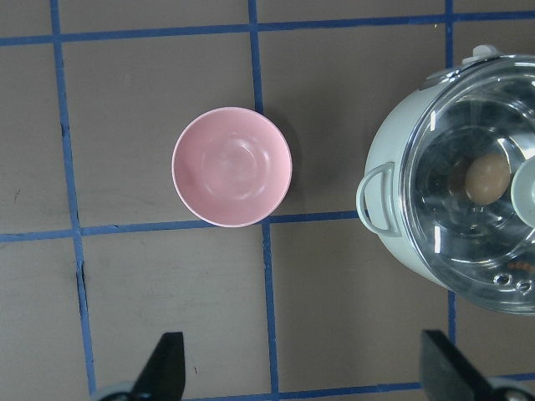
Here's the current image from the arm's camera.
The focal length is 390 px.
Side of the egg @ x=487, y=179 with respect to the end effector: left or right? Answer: Right.
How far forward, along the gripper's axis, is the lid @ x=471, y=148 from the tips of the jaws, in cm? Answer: Roughly 29 centimeters.
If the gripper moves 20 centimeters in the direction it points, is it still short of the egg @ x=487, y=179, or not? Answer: Yes.
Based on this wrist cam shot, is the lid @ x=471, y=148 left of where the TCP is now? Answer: No.
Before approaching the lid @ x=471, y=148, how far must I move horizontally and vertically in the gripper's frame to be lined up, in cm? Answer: Right 22 centimeters; up 9 centimeters.
